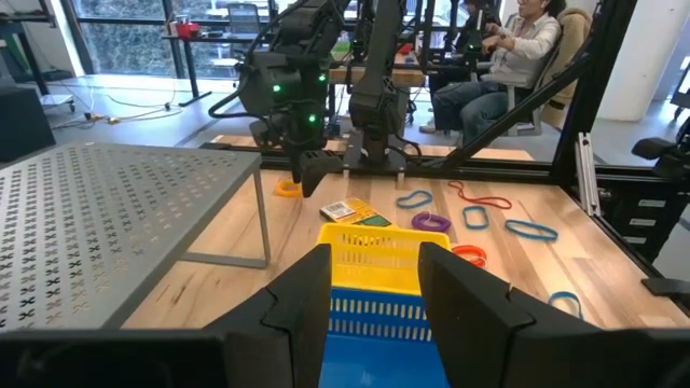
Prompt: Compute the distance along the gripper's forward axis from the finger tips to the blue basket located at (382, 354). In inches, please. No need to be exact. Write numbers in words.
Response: Seven inches

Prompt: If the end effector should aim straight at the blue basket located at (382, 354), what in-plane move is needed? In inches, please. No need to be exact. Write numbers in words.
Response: One inch right / eight inches down

